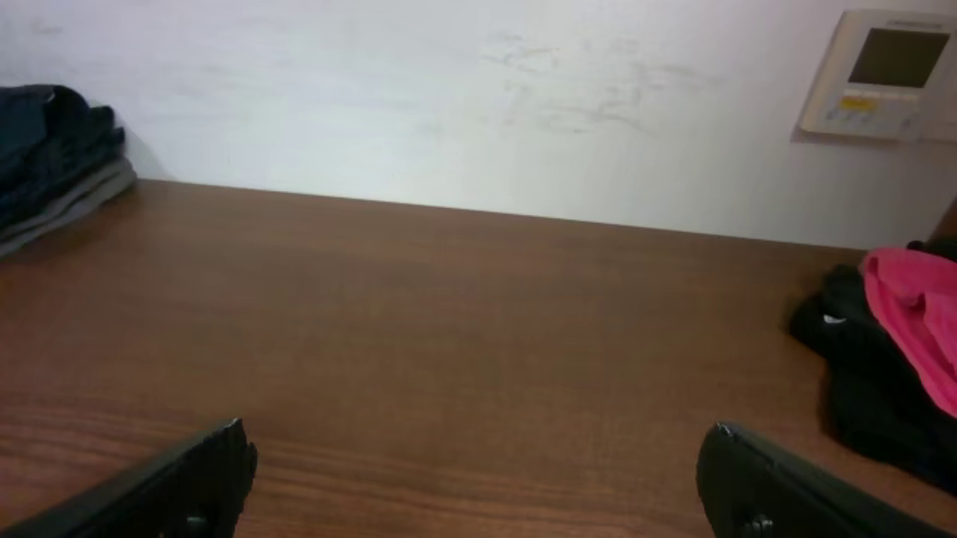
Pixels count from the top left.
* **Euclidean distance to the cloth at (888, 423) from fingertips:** 37.7 cm.
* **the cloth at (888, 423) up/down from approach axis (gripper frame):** 16.3 cm down.
